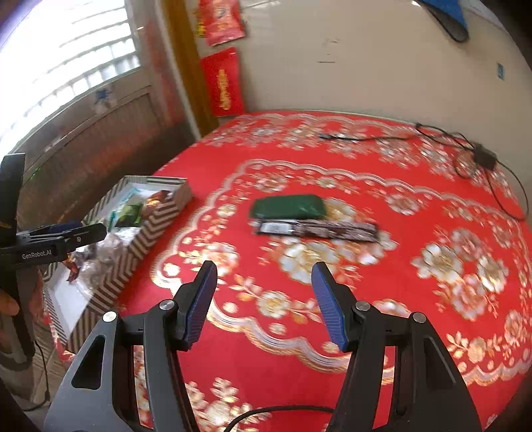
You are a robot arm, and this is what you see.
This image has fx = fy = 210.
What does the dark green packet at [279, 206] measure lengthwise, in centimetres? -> 9.3 centimetres.
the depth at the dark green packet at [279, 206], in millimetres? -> 257 millimetres.
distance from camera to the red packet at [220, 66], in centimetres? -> 56.8 centimetres.
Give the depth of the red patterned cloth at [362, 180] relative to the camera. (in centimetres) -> 28.3 centimetres.
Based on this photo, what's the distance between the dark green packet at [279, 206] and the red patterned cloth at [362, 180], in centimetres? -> 14.1 centimetres.
